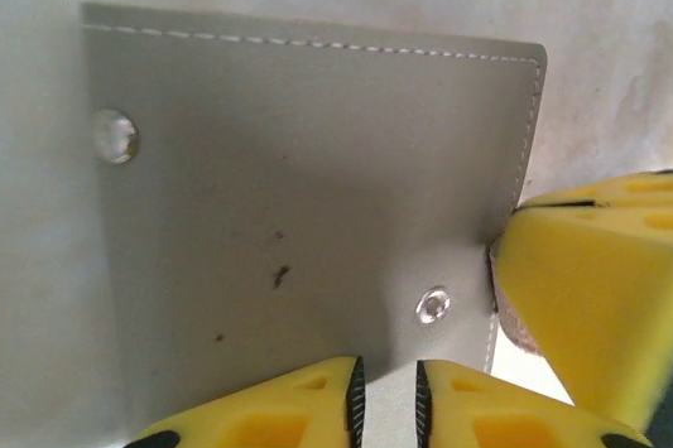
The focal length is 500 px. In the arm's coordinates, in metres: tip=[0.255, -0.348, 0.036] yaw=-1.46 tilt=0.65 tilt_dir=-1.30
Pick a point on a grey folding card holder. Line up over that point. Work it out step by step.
Grey folding card holder: at (316, 178)
Where the gripper would land: (375, 369)
Offset right in the picture ≈ -0.011 m
Offset up in the picture ≈ 0.043 m
Picture right, in the arm's axes = (cos(yaw), sin(yaw)) = (cos(-1.46), sin(-1.46)) = (0.111, -0.994)
Picture up, in the arm's axes = (-sin(yaw), cos(yaw)) = (0.994, 0.111)
Move = offset right * picture right + offset up * picture up = -0.011 * (0.111, -0.994) + 0.043 * (0.994, 0.111) = (0.042, 0.016) m
New position = tip + move = (0.255, -0.348) + (0.042, 0.016) = (0.297, -0.332) m
Distance to move = sqrt(0.042^2 + 0.016^2) = 0.045 m
Already lined up (within 0.02 m)? 0.045 >= 0.02, so no
